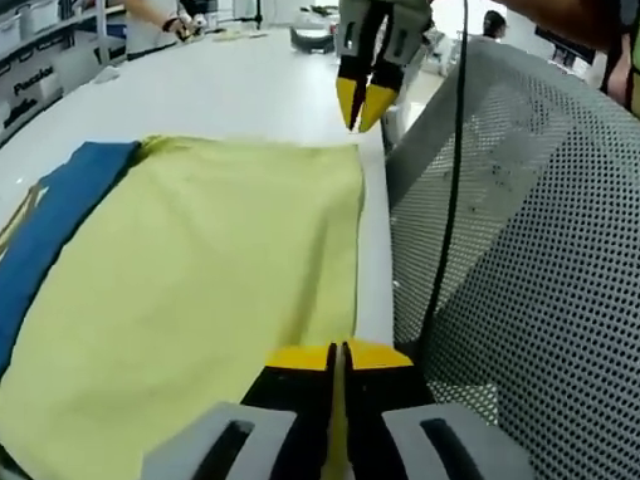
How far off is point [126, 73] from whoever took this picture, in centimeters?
62.5 centimeters
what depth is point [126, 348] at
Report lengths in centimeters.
11.4 centimeters
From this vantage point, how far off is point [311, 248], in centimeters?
17.8 centimeters
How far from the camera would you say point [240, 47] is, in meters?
0.778 meters
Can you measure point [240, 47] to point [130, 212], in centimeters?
92.6 centimeters
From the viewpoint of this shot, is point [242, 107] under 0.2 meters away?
No
